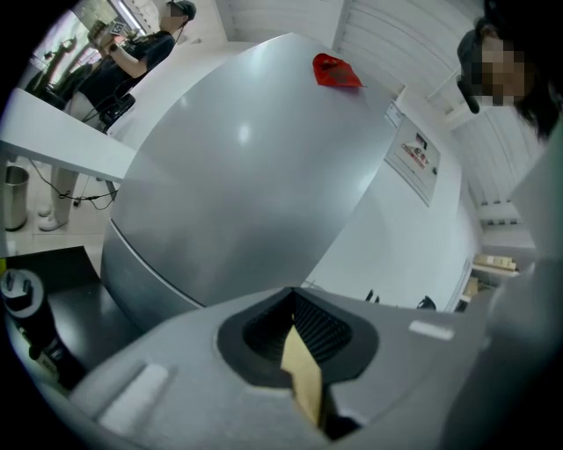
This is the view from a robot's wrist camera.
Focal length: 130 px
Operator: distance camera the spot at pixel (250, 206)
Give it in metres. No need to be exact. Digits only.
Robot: 0.24
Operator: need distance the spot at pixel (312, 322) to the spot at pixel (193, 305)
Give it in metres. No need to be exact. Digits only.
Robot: 0.29
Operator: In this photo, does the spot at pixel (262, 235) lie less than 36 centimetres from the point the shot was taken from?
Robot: Yes
